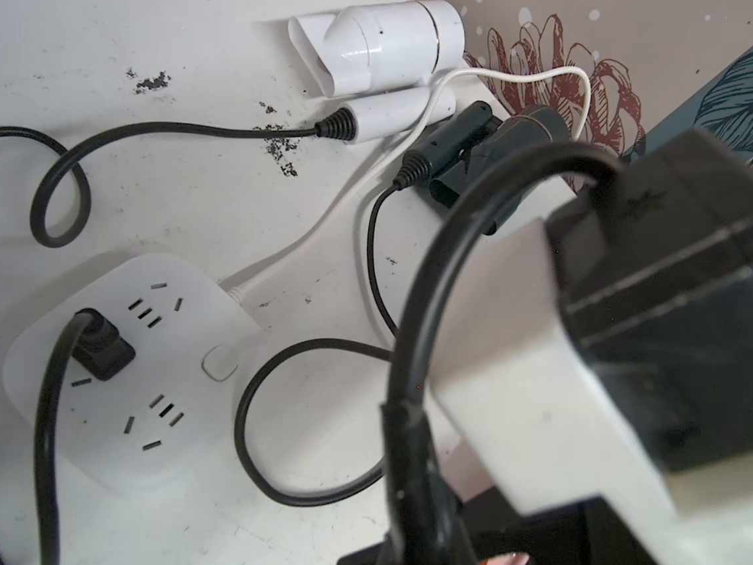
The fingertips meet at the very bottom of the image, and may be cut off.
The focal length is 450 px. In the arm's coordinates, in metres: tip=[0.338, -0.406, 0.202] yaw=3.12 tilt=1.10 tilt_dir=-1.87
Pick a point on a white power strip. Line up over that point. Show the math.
White power strip: pixel (137, 422)
Spot straight below the gripper: (423, 535)
Offset right in the picture ≈ -0.071 m
Offset up in the picture ≈ 0.051 m
Picture right, in the arm's axes = (cos(yaw), sin(yaw)) = (cos(3.12), sin(3.12)) = (-1.000, 0.022)
Picture up, in the arm's axes = (-sin(yaw), cos(yaw)) = (-0.022, -1.000)
Move = offset right · picture right + offset up · picture up = -0.071 · (-1.000, 0.022) + 0.051 · (-0.022, -1.000) = (0.070, -0.053) m
New position = tip + move = (0.338, -0.406) + (0.070, -0.053) = (0.408, -0.459) m
Distance to move = √(0.070² + (-0.053)²) = 0.088 m
Lined up before the move (within 0.02 m)? 0.088 ≥ 0.02, so no
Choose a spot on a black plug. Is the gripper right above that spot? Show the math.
Black plug: pixel (102, 350)
Spot straight below the gripper: (423, 535)
Offset right in the picture ≈ -0.091 m
Offset up in the picture ≈ 0.073 m
Picture right, in the arm's axes = (cos(yaw), sin(yaw)) = (cos(3.12), sin(3.12)) = (-1.000, 0.022)
Picture up, in the arm's axes = (-sin(yaw), cos(yaw)) = (-0.022, -1.000)
Move = offset right · picture right + offset up · picture up = -0.091 · (-1.000, 0.022) + 0.073 · (-0.022, -1.000) = (0.089, -0.075) m
New position = tip + move = (0.338, -0.406) + (0.089, -0.075) = (0.427, -0.481) m
Distance to move = √(0.089² + (-0.075)²) = 0.116 m
Lined up (within 0.02 m)? 0.116 ≥ 0.02, so no
